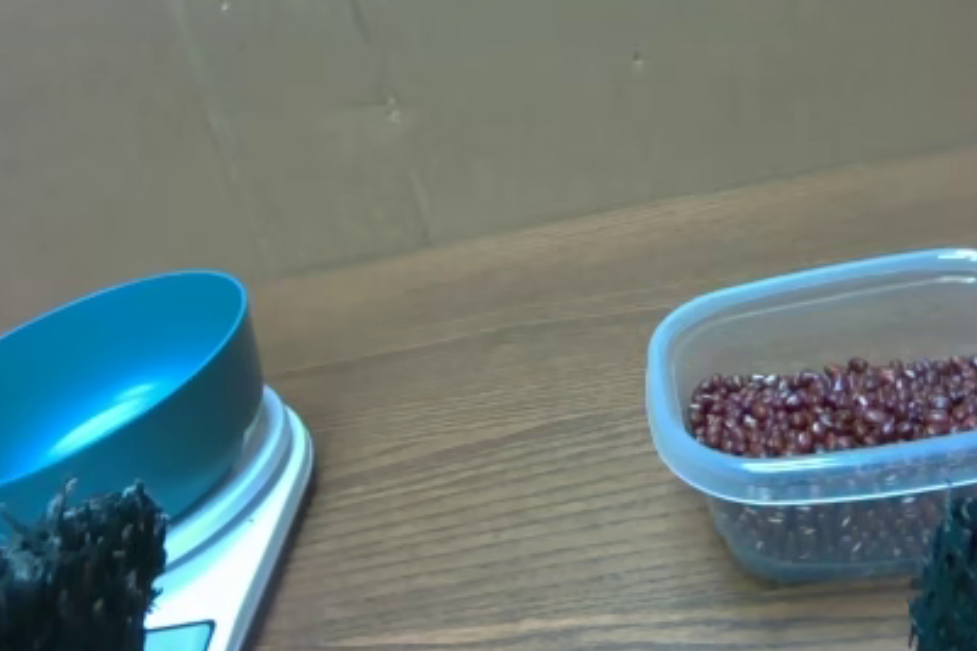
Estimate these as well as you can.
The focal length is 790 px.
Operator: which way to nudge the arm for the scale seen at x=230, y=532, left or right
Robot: left
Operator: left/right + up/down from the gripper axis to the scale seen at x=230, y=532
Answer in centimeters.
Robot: left 14.5 centimeters, then down 19.2 centimeters
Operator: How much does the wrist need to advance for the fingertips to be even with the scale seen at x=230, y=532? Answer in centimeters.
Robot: 19.5 centimeters
